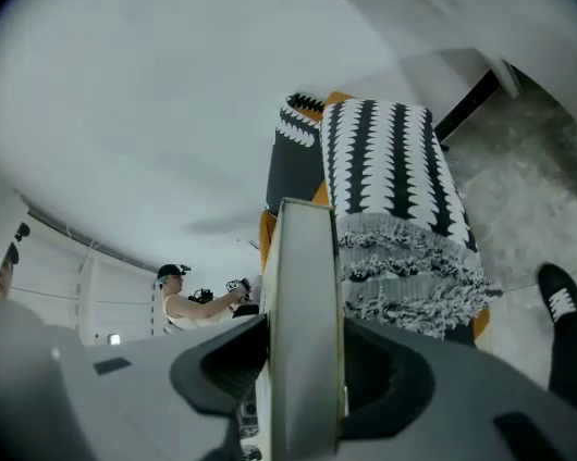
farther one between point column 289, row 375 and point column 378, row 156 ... Point column 378, row 156.
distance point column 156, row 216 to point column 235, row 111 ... 96.8 centimetres.
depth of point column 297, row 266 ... 8.8 centimetres.
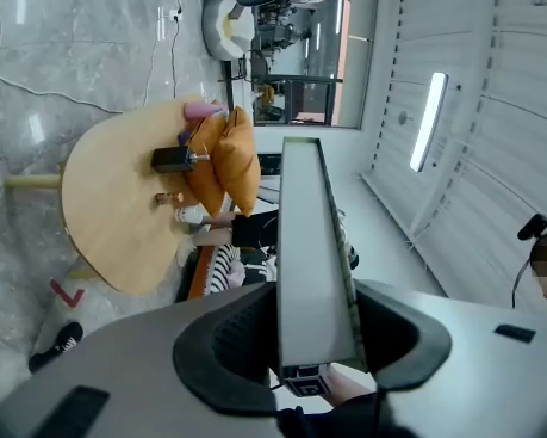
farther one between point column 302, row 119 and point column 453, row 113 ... Point column 302, row 119.
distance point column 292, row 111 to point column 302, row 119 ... 24.6 centimetres.
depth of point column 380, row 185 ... 307.4 centimetres.
